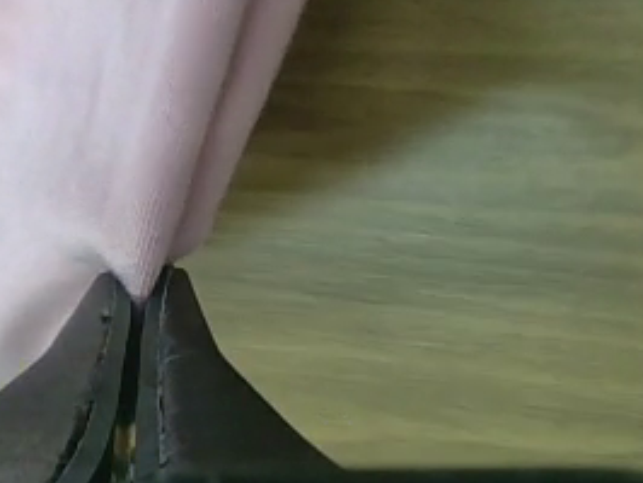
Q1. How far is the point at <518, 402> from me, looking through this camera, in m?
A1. 0.24m

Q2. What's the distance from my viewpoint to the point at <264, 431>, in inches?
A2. 3in

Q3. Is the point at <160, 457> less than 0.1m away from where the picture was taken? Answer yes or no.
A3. yes

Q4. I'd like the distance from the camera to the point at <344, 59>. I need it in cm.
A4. 22cm

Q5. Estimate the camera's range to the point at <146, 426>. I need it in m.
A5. 0.09m

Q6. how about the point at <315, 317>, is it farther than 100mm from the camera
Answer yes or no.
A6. yes

